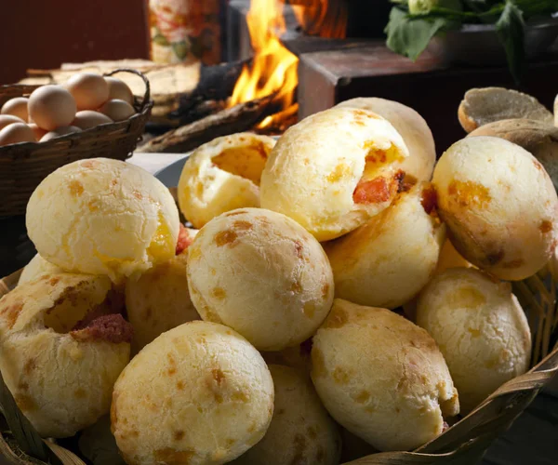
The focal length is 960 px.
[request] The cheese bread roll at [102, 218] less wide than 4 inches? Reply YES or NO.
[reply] YES
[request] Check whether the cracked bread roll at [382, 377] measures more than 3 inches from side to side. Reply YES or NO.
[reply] NO
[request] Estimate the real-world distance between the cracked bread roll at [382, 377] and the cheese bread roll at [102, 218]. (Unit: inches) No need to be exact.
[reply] 5
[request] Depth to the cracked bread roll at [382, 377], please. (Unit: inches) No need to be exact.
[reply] 15
